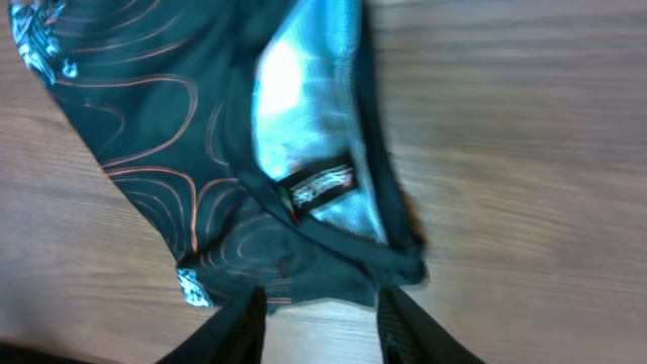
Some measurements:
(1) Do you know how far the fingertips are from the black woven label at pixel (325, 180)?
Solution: 12.6 centimeters
